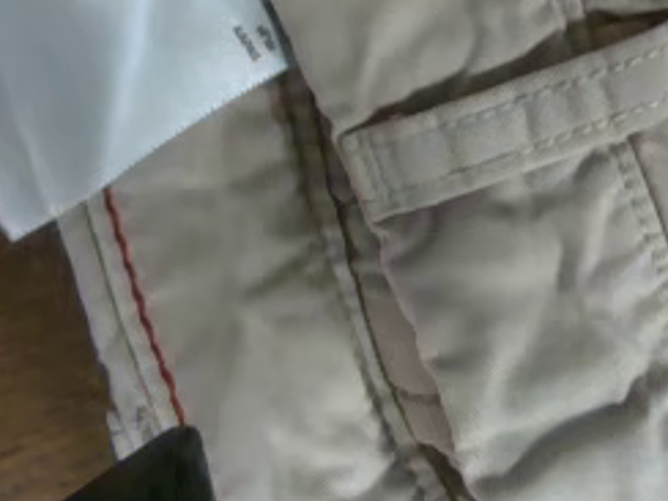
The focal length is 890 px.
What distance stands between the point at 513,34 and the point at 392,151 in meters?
0.024

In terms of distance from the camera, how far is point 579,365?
13.1cm

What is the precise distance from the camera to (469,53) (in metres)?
0.122

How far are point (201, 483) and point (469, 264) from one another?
4.7 cm

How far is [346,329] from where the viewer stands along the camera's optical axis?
0.132 metres

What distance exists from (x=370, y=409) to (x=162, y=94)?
2.09 inches

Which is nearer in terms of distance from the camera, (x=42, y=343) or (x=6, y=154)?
(x=6, y=154)

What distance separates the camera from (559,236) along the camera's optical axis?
12.7 centimetres

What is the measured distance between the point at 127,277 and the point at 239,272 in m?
0.014

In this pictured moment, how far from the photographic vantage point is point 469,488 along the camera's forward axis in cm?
13.4

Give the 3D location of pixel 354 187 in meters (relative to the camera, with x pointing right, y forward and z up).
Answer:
(0.003, 0.125, 0.009)

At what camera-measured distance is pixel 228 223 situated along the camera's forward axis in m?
0.128

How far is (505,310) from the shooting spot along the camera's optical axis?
128 millimetres

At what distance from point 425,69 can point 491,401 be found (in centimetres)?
4.9

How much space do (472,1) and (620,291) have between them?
4.8 cm

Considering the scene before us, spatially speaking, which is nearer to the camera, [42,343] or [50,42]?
[50,42]

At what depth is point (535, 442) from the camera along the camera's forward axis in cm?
13.2

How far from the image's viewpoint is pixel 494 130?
12.2cm

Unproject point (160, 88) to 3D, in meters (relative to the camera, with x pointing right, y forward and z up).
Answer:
(-0.022, 0.120, 0.021)

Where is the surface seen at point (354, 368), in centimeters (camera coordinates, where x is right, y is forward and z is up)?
(0.4, 13.3, -1.7)
